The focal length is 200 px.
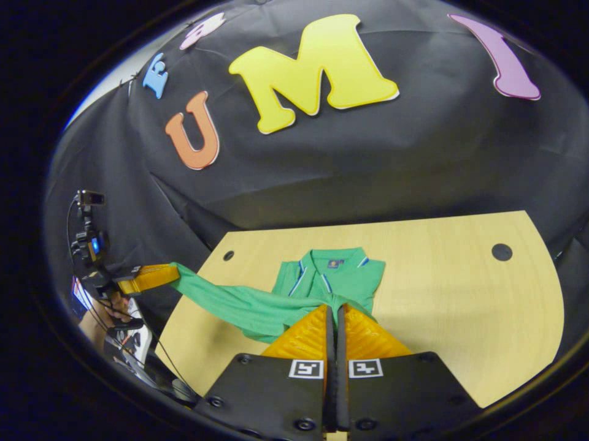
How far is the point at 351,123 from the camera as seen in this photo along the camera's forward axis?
373mm

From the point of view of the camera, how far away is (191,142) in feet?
1.985

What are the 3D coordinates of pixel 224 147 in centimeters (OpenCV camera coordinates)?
(-23.2, -26.2, 56.7)

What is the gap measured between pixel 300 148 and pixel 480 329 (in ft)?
1.927

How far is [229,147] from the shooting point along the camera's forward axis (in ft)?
1.844

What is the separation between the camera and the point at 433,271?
1.026ft

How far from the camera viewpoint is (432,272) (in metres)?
0.311

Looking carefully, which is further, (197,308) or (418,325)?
(197,308)

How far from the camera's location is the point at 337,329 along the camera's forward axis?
0.100 metres

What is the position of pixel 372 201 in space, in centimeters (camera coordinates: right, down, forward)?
(20.5, -5.8, 48.9)

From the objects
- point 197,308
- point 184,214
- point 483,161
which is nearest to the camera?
point 483,161

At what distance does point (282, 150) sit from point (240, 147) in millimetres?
148

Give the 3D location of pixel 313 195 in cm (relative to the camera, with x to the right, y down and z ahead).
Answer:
(5.2, -8.2, 55.4)

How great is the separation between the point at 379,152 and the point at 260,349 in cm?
56.1

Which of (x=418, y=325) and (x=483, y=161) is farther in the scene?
(x=483, y=161)

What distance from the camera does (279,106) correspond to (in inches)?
16.34

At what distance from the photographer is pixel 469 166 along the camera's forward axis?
11.67 inches

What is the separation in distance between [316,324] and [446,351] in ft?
0.916

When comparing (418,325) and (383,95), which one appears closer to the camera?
(418,325)

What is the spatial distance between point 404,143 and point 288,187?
342 mm

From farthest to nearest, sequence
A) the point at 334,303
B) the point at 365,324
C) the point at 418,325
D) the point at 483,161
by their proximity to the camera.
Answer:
the point at 483,161 → the point at 418,325 → the point at 334,303 → the point at 365,324

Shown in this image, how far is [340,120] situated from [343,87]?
0.297 ft

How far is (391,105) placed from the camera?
1.005 ft
